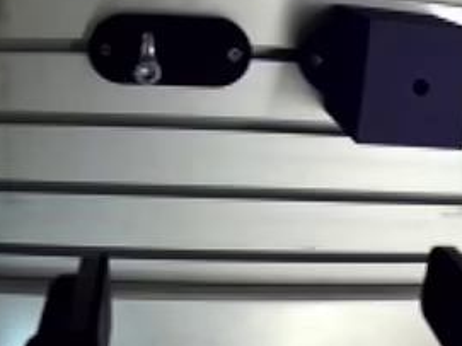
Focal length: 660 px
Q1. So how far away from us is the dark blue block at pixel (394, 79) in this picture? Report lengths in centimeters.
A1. 35.7 centimeters.

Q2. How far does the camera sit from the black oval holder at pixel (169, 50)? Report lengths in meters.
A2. 0.406 meters.

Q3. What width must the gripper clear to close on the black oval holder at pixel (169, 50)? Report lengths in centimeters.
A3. 4.6 centimeters.

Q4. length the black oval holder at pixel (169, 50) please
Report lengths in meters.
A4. 0.106 meters.

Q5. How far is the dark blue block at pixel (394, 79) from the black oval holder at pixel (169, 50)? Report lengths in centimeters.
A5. 14.0 centimeters.

